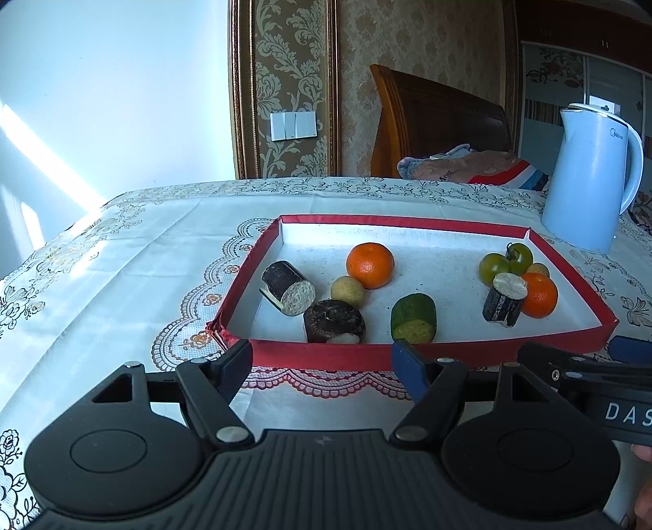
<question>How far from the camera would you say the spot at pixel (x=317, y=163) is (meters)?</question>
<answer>1.024 meters.</answer>
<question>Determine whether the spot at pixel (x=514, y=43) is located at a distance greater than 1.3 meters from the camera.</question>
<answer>Yes.</answer>
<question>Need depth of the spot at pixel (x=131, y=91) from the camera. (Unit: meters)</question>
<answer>0.590 meters.</answer>
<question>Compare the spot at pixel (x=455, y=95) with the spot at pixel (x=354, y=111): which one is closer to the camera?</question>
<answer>The spot at pixel (x=354, y=111).</answer>
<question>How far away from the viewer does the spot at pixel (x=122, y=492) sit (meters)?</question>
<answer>0.036 meters.</answer>
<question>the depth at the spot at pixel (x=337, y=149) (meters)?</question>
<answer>1.053 meters.</answer>
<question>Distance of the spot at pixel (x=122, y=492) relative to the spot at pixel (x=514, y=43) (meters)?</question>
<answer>3.512 meters.</answer>
